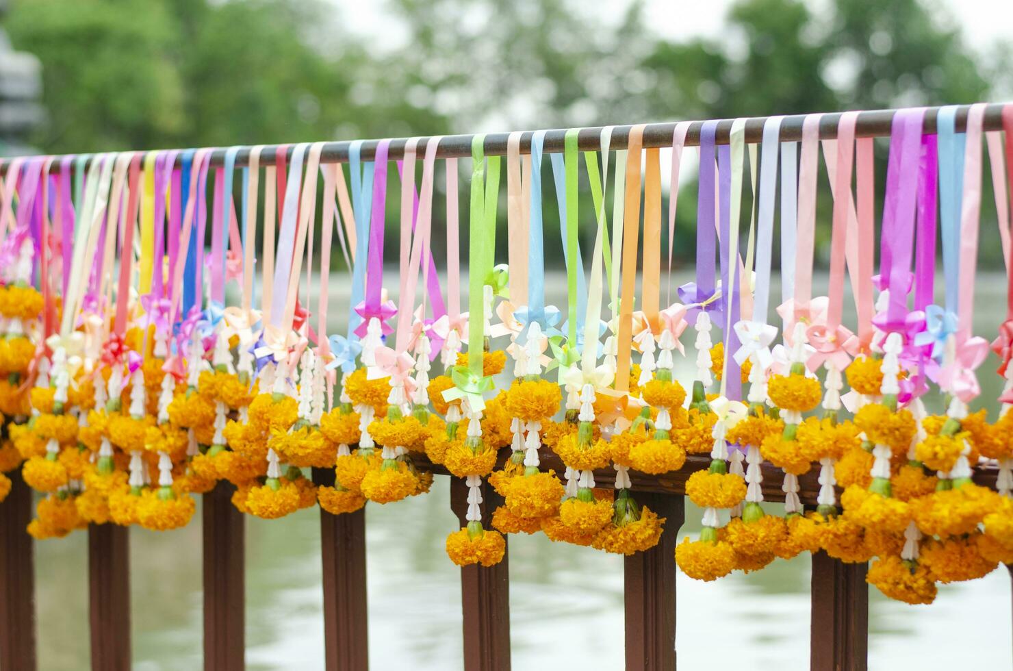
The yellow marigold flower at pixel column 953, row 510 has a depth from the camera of 125cm.
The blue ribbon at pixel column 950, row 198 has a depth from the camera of 128cm.
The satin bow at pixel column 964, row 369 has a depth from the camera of 127cm.
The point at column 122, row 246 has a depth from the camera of 169cm.
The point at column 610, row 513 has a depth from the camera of 143cm.
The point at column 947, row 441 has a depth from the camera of 125cm.
